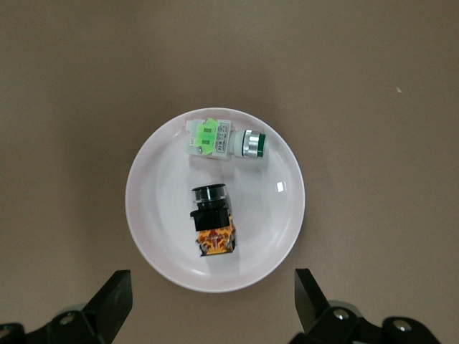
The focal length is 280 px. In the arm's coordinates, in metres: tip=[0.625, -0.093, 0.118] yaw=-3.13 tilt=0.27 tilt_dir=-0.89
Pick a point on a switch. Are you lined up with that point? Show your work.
Switch: pixel (212, 223)
Going straight down, the gripper lands at: (238, 243)
Gap right in the image ≈ -0.022 m
Gap up in the image ≈ 0.021 m
Image right, in the arm's axes = (cos(yaw), sin(yaw)) = (cos(-3.13), sin(-3.13)) = (-1.000, -0.012)
Image up, in the arm's axes = (-sin(yaw), cos(yaw)) = (0.012, -1.000)
Move = gap right * image right + gap up * image up = -0.022 * (-1.000, -0.012) + 0.021 * (0.012, -1.000) = (0.022, -0.021) m
Goal = tip + move = (0.625, -0.093) + (0.022, -0.021) = (0.647, -0.114) m
Length of the move = sqrt(0.022^2 + (-0.021)^2) = 0.030 m
Lined up (within 0.02 m)? 0.030 >= 0.02, so no
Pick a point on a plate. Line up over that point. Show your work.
Plate: pixel (154, 215)
Going straight down, the gripper lands at: (238, 243)
Gap right in the image ≈ -0.092 m
Gap up in the image ≈ 0.027 m
Image right, in the arm's axes = (cos(yaw), sin(yaw)) = (cos(-3.13), sin(-3.13)) = (-1.000, -0.012)
Image up, in the arm's axes = (-sin(yaw), cos(yaw)) = (0.012, -1.000)
Move = gap right * image right + gap up * image up = -0.092 * (-1.000, -0.012) + 0.027 * (0.012, -1.000) = (0.092, -0.026) m
Goal = tip + move = (0.625, -0.093) + (0.092, -0.026) = (0.717, -0.119) m
Length of the move = sqrt(0.092^2 + (-0.026)^2) = 0.096 m
Lined up before moving (within 0.02 m)? 0.096 >= 0.02, so no
